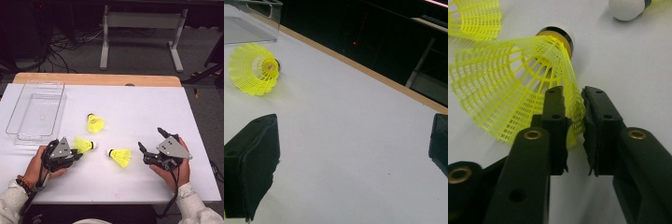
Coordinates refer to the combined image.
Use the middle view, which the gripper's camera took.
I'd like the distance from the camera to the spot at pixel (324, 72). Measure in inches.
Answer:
15 in.
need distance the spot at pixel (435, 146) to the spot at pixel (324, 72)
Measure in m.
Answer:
0.32 m.
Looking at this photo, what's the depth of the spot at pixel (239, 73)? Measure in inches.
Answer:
11 in.
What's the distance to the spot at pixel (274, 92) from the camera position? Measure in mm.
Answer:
284 mm.
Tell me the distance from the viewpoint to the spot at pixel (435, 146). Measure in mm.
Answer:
91 mm.
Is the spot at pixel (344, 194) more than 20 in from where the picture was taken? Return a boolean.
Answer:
False
